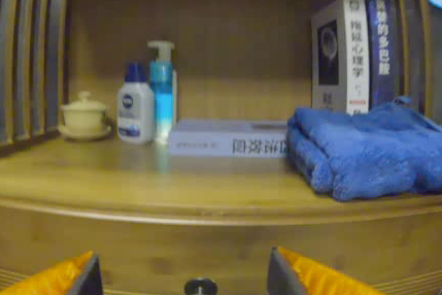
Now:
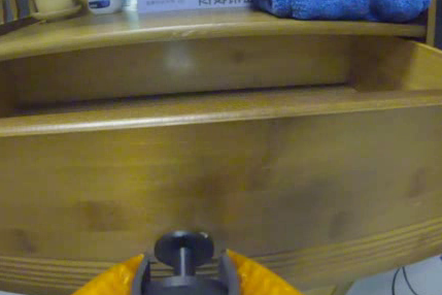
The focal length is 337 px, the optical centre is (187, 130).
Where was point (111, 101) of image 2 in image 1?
hidden
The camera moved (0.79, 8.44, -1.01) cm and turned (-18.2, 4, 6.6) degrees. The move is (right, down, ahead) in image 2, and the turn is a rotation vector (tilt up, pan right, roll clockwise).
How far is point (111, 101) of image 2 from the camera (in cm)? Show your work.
Same point in image 1: hidden, so can't triangulate
Depth ≈ 43.3 cm
